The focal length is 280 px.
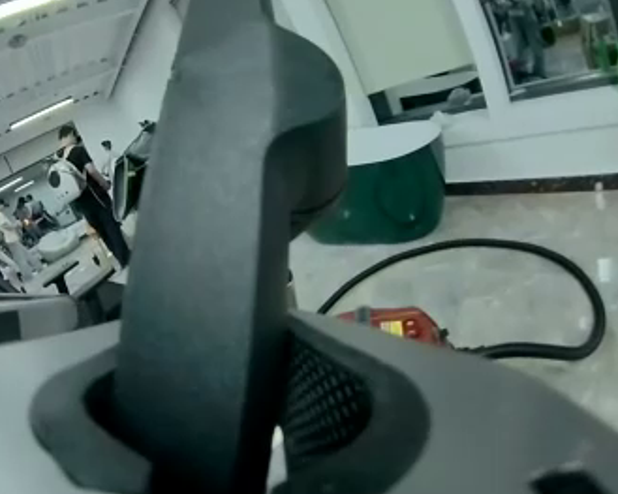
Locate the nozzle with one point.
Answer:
[237, 404]

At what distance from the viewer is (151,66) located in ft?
9.462

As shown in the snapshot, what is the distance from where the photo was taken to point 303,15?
4.894 ft

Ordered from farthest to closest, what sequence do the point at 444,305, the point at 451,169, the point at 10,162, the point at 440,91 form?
the point at 10,162
the point at 440,91
the point at 451,169
the point at 444,305

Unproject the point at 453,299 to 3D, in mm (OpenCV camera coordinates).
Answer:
(589, 230, 1184)

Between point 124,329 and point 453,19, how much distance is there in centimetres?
186.8

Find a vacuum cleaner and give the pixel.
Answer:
[401, 327]

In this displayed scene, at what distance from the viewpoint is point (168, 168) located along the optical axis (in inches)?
2.50

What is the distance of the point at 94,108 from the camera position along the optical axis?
148.46 inches

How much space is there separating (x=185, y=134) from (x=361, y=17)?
6.602 feet

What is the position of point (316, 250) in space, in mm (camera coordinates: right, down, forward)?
(48, 25, 1851)

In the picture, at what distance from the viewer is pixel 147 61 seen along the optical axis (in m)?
2.833

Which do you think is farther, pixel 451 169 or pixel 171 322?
pixel 451 169

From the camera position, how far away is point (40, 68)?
7.035 ft

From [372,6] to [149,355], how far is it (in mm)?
2014

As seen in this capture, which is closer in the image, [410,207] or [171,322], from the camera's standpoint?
[171,322]

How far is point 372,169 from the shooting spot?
53.29 inches

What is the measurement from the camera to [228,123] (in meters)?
0.065
